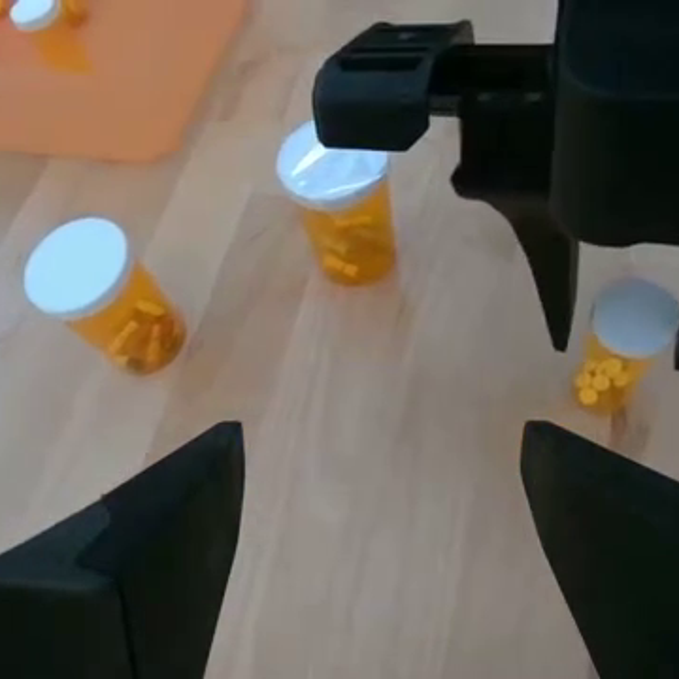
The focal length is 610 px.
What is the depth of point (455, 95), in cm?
15.2
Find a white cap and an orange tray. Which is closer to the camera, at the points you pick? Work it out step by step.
White cap: at (76, 266), depth ≈ 23.8 cm
Orange tray: at (110, 114), depth ≈ 32.1 cm
Depths: 23.8 < 32.1
Answer: white cap
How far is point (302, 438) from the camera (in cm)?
25.8
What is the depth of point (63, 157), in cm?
37.0
